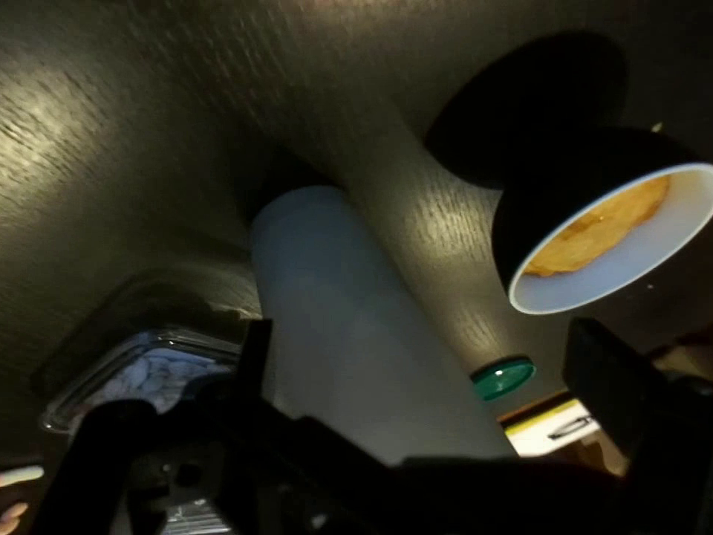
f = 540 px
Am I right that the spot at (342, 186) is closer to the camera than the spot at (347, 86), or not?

Nope.

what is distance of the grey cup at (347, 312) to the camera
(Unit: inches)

8.3 inches.

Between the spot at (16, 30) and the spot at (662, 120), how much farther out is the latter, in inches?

6.4 inches.

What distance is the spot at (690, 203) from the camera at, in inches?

11.6 inches.

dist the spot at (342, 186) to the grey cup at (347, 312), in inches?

3.4 inches.

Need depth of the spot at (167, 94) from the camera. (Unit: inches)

7.9 inches.

